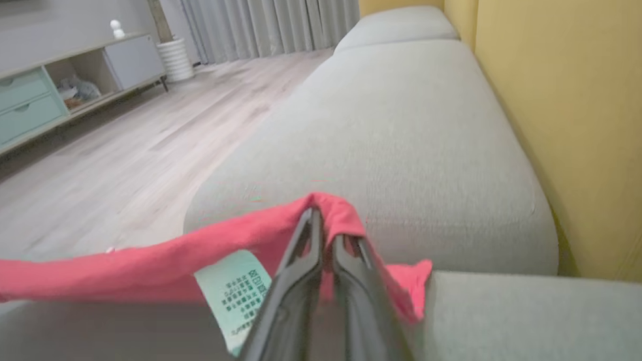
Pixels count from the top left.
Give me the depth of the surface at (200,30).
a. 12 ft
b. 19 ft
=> a
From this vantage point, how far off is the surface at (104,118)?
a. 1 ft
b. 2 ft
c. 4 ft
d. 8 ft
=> d
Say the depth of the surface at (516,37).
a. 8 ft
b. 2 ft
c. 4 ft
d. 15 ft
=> b
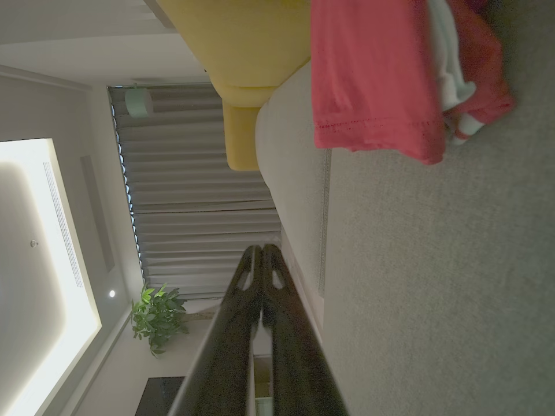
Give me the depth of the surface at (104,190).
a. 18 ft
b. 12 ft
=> b
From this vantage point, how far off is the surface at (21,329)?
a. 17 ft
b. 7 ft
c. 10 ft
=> b
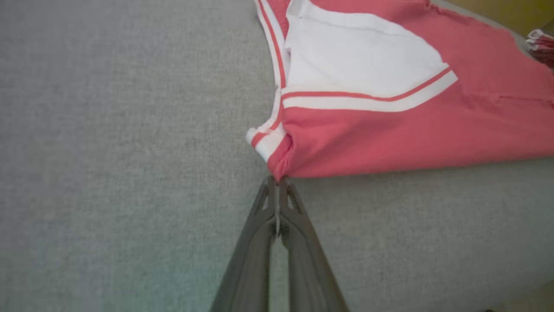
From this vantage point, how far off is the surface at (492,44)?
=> 1 ft
